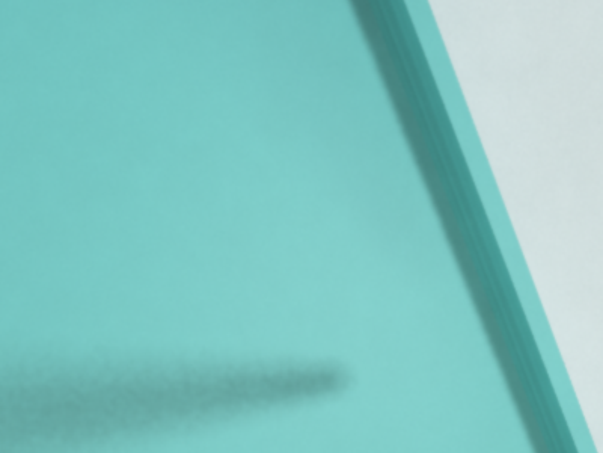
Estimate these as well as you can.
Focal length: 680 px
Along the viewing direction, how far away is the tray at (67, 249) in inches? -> Approx. 4.5 inches
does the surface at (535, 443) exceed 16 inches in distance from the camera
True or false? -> False
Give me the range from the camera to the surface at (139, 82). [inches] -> Approx. 4.6 inches
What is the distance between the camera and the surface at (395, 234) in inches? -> Approx. 5.5 inches
